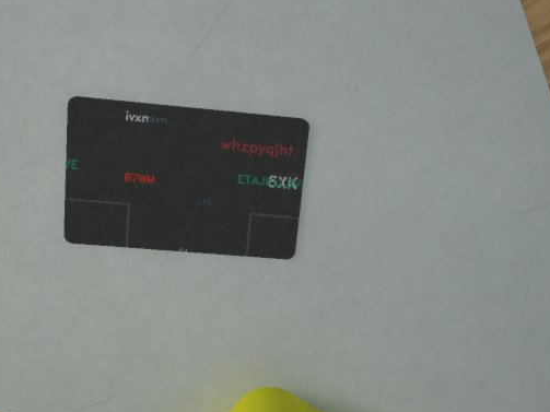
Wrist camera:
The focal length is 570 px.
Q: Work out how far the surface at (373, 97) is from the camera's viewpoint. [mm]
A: The camera is 208 millimeters from the surface at (373, 97).
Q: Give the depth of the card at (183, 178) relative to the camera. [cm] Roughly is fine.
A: Around 21 centimeters.
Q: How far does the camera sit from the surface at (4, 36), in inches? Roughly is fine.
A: 8 inches or so.
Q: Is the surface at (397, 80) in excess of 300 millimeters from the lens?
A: No.
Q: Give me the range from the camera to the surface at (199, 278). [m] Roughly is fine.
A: Looks like 0.22 meters.
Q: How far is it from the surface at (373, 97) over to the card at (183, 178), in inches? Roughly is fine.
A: About 3 inches apart.
